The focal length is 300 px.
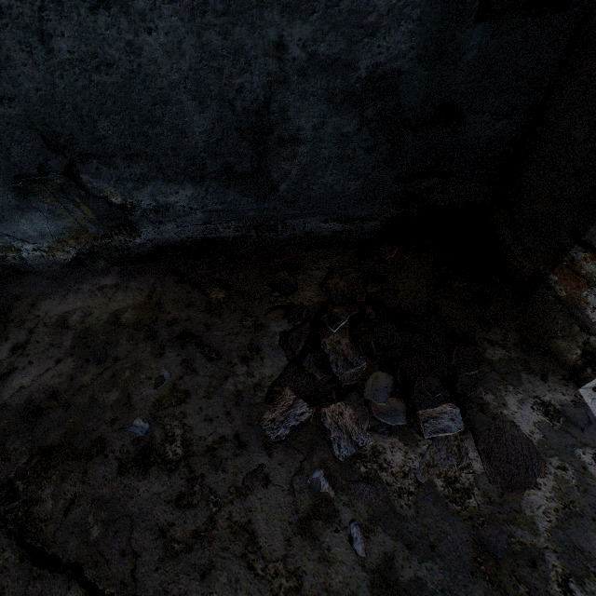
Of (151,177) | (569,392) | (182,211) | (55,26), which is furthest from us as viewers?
(182,211)

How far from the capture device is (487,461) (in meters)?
2.02

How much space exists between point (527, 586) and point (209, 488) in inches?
76.3

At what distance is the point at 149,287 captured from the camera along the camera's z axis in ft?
10.8

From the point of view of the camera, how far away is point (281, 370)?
2561mm

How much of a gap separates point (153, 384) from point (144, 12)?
265 cm

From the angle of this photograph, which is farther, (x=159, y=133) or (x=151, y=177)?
(x=151, y=177)

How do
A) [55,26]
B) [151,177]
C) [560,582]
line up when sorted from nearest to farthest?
[560,582]
[55,26]
[151,177]

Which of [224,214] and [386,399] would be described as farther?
[224,214]

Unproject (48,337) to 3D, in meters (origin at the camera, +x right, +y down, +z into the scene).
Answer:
(-2.49, 0.40, 2.98)

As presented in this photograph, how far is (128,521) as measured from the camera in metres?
1.97

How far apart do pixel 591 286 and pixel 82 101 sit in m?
3.93

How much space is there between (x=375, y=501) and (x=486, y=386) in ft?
4.04

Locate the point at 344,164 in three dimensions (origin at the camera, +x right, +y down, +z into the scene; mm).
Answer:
(415, -1203, 2682)

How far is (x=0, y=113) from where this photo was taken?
7.44ft

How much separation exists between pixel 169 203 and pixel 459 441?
3.19m

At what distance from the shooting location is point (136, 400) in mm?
2492

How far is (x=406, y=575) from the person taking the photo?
171cm

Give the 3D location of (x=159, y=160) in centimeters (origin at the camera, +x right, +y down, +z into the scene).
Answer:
(-120, -120, 259)

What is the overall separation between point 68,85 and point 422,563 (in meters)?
3.91

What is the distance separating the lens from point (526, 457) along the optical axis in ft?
6.60

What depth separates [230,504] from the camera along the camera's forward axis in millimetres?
1989

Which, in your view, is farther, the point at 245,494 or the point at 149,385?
the point at 149,385
